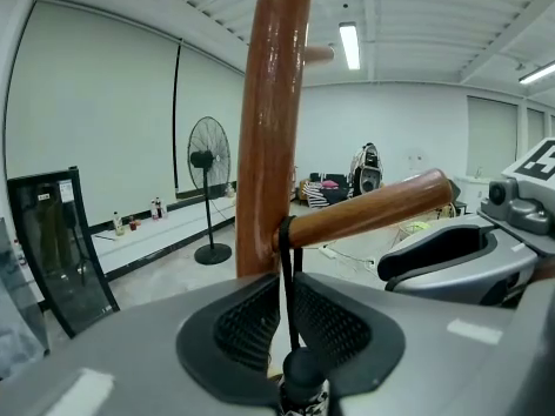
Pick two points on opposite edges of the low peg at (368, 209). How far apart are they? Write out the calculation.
Actual size: about 2.1 cm
Edge pixels: (363, 194), (376, 230)
Size in pixels = sqrt((376 - 363)^2 + (230 - 194)^2) = 38 px
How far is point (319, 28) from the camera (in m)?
1.847
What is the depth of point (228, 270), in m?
1.522
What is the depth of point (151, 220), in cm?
161.5
